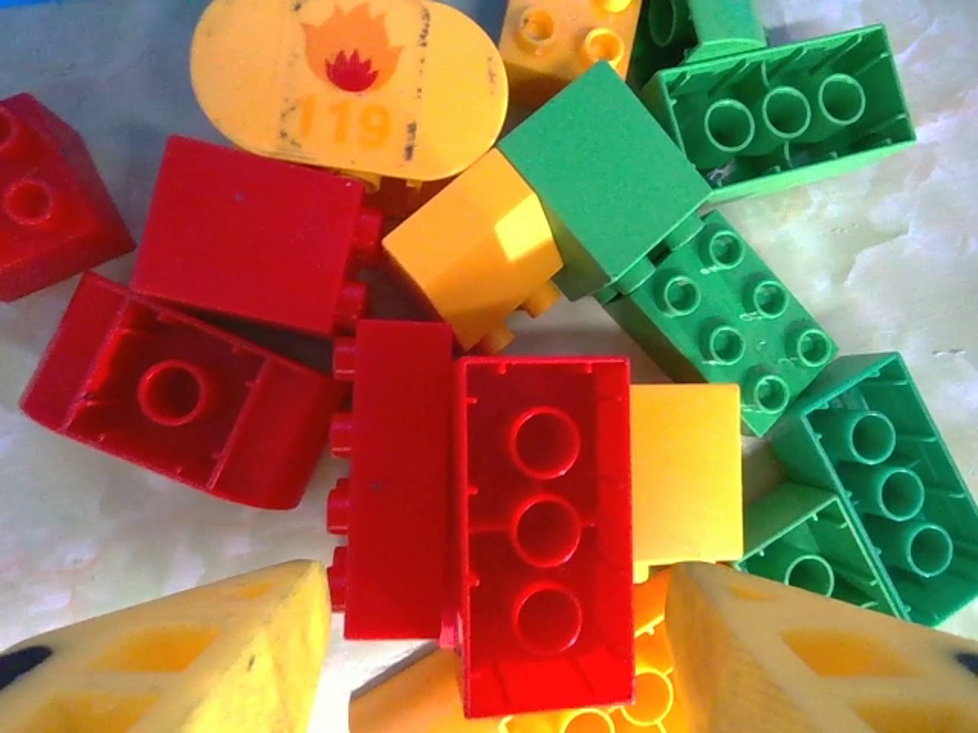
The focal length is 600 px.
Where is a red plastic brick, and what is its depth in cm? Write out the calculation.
Position in the image: (138, 381)
Endpoints: (51, 342), (318, 458)
Size in the image = sqrt((318 - 51)^2 + (458 - 342)^2) = 291 px
True size: about 5.9 cm
Depth = focal length * true size / size in the image = 600 * 5.9 / 291 = 12.2 cm
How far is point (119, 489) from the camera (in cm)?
14.0
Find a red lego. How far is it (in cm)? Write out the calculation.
Position in the image: (541, 423)
Endpoints: (458, 537), (631, 534)
Size in the image = sqrt((631 - 458)^2 + (537 - 534)^2) = 173 px
True size: about 3.2 cm
Depth = focal length * true size / size in the image = 600 * 3.2 / 173 = 11.1 cm
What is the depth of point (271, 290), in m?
0.117
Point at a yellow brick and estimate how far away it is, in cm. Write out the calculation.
Position in the image: (477, 251)
Endpoints: (431, 302), (541, 211)
Size in the image = sqrt((541 - 431)^2 + (302 - 211)^2) = 143 px
True size: about 3.1 cm
Depth = focal length * true size / size in the image = 600 * 3.1 / 143 = 13.0 cm
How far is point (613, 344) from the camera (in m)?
0.160
